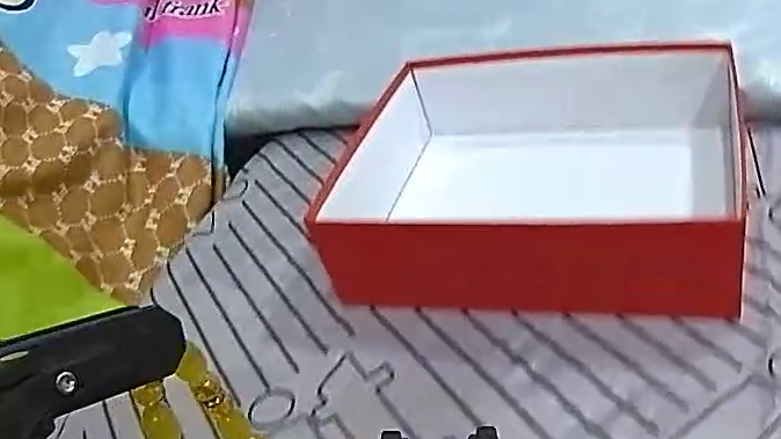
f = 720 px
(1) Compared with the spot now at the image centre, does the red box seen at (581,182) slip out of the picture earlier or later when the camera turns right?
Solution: later
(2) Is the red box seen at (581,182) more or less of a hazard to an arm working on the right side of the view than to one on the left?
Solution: more
